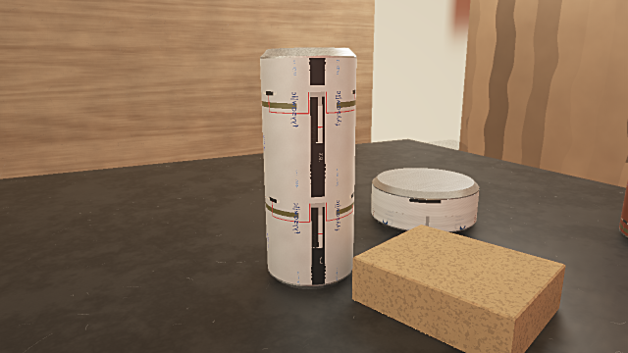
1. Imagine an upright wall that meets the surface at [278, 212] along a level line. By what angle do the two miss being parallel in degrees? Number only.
0
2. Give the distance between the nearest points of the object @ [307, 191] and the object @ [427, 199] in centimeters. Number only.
6.3
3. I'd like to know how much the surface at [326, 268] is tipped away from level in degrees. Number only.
90
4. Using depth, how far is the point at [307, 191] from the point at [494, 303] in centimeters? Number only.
10.3
